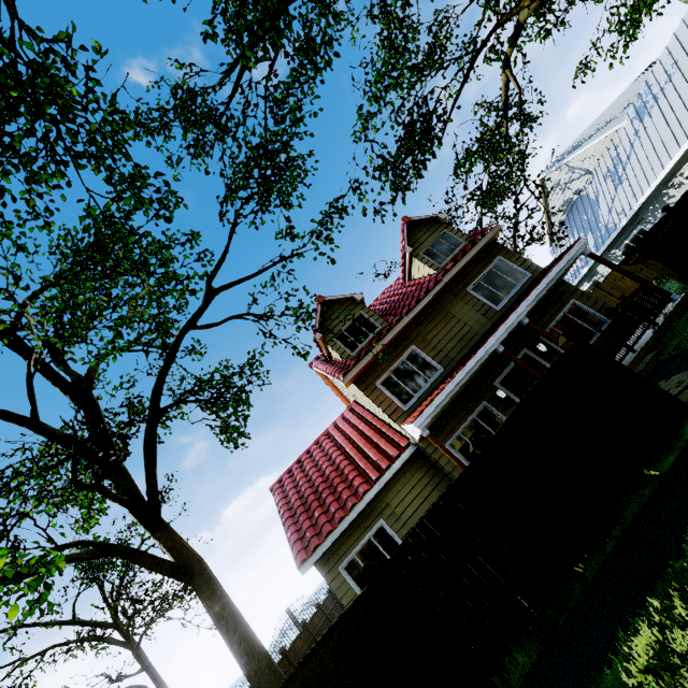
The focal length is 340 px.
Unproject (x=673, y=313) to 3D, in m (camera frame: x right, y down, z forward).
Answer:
(9.08, -0.84, 9.48)

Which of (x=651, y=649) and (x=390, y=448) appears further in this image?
(x=390, y=448)

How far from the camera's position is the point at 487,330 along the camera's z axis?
12.1 metres

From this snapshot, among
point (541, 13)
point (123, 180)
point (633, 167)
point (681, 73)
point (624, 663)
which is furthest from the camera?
point (633, 167)

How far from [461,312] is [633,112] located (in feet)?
53.1

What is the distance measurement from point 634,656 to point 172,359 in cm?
1018

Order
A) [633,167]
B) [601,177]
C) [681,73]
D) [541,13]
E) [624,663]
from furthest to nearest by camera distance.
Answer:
1. [601,177]
2. [633,167]
3. [681,73]
4. [541,13]
5. [624,663]

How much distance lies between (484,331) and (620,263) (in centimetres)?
1054

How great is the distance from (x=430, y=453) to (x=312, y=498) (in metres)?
4.70

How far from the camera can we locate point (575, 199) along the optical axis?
23.8 meters

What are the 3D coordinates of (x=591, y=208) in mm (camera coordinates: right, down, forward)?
(15813, -8678, 21953)

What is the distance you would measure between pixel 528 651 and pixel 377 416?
30.5 feet

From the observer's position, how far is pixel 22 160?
678 cm

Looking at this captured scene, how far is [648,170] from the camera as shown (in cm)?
1697

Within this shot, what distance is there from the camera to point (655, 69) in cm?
1636

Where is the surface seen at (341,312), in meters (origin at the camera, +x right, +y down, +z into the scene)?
(-0.10, -1.23, 13.39)

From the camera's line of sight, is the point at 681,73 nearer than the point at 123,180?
No

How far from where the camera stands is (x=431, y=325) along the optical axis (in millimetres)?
12586

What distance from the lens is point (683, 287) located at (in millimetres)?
11164

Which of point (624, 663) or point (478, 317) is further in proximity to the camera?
point (478, 317)

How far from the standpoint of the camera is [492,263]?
13211 millimetres

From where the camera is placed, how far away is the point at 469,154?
1596 centimetres

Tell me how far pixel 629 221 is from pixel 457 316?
14.8m
